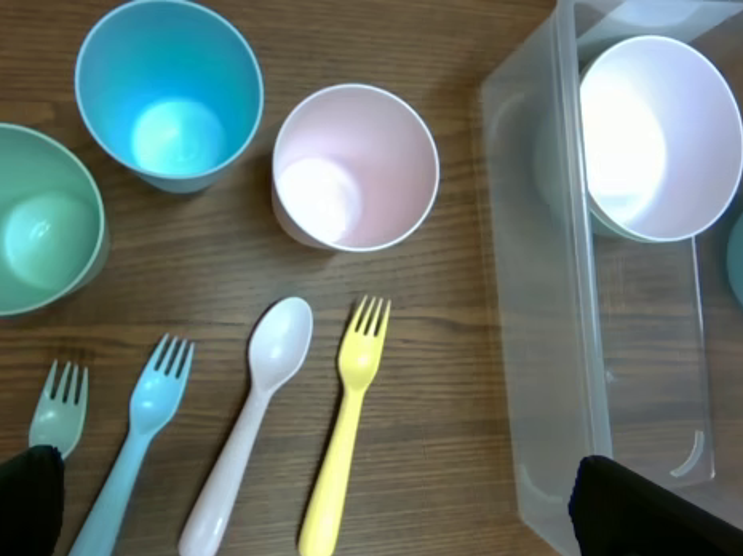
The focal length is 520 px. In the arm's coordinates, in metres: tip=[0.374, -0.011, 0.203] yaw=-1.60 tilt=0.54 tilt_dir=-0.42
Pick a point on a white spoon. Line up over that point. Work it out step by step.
White spoon: at (282, 336)
Spot straight below the gripper: (239, 360)
Offset right in the picture ≈ 0.023 m
Offset up in the picture ≈ 0.015 m
Picture right, in the arm's axes = (cos(yaw), sin(yaw)) = (cos(-1.60), sin(-1.60)) = (-0.029, -1.000)
Picture up, in the arm's axes = (-sin(yaw), cos(yaw)) = (1.000, -0.029)
Move = offset right × picture right + offset up × picture up = 0.023 × (-0.029, -1.000) + 0.015 × (1.000, -0.029) = (0.014, -0.023) m
New position = tip + move = (0.374, -0.011) + (0.014, -0.023) = (0.388, -0.034) m
Distance to move = √(0.014² + (-0.023)²) = 0.027 m
Already lined up (within 0.02 m)? 0.027 ≥ 0.02, so no
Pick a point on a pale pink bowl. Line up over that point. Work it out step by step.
Pale pink bowl: at (357, 166)
Spot straight below the gripper: (239, 360)
Offset right in the picture ≈ 0.064 m
Offset up in the picture ≈ 0.113 m
Picture right, in the arm's axes = (cos(yaw), sin(yaw)) = (cos(-1.60), sin(-1.60)) = (-0.029, -1.000)
Picture up, in the arm's axes = (-sin(yaw), cos(yaw)) = (1.000, -0.029)
Move = offset right × picture right + offset up × picture up = 0.064 × (-0.029, -1.000) + 0.113 × (1.000, -0.029) = (0.111, -0.067) m
New position = tip + move = (0.374, -0.011) + (0.111, -0.067) = (0.485, -0.078) m
Distance to move = √(0.111² + (-0.067)²) = 0.130 m
Already lined up (within 0.02 m)? 0.130 ≥ 0.02, so no
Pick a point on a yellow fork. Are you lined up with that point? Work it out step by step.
Yellow fork: at (368, 328)
Spot straight below the gripper: (239, 360)
Offset right in the picture ≈ 0.077 m
Offset up in the picture ≈ 0.019 m
Picture right, in the arm's axes = (cos(yaw), sin(yaw)) = (cos(-1.60), sin(-1.60)) = (-0.029, -1.000)
Picture up, in the arm's axes = (-sin(yaw), cos(yaw)) = (1.000, -0.029)
Move = offset right × picture right + offset up × picture up = 0.077 × (-0.029, -1.000) + 0.019 × (1.000, -0.029) = (0.017, -0.078) m
New position = tip + move = (0.374, -0.011) + (0.017, -0.078) = (0.391, -0.089) m
Distance to move = √(0.017² + (-0.078)²) = 0.080 m
Lined up (within 0.02 m)? 0.080 ≥ 0.02, so no
